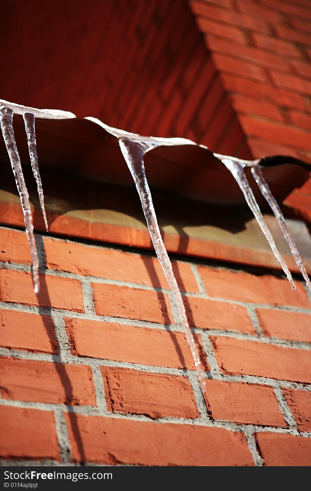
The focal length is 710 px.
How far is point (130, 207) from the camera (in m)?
1.19
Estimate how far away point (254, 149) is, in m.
1.45
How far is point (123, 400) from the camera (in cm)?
93.9
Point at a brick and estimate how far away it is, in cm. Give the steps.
Pixel: (155, 443)
Endpoints: (70, 437), (249, 452)
Apparent span = √((249 − 70)² + (452 − 437)²) = 180 px
Real span ≈ 23.2 cm
Distance from the camera = focal length × real span / apparent span = 710 × 23.2 / 180 = 91.5 cm
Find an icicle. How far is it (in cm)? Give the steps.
Pixel: (154, 231)
Endpoints: (128, 139), (203, 391)
Apparent span = √((203 − 128)² + (391 − 139)²) = 263 px
Real span ≈ 40.1 cm
Distance from the camera = focal length × real span / apparent span = 710 × 40.1 / 263 = 108.3 cm
